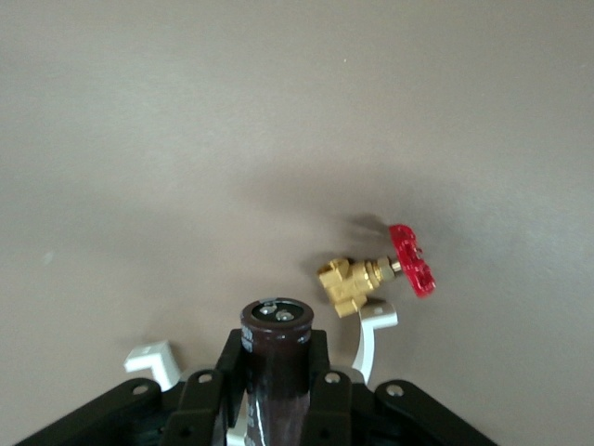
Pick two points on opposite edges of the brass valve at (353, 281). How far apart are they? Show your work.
Physical span ≈ 4.8 cm
Edges: (328, 294), (390, 262)
Apparent span = √((390 − 328)² + (294 − 262)²) = 70 px
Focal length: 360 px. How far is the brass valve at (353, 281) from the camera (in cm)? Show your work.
Distance from the camera = focal length × physical span ÷ apparent span = 360 × 4.8 ÷ 70 = 24.7 cm
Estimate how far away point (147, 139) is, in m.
0.25
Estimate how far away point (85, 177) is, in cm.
25.9
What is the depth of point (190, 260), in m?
0.27
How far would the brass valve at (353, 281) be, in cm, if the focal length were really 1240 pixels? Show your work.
Distance from the camera = focal length × physical span ÷ apparent span = 1240 × 4.8 ÷ 70 = 85.0 cm
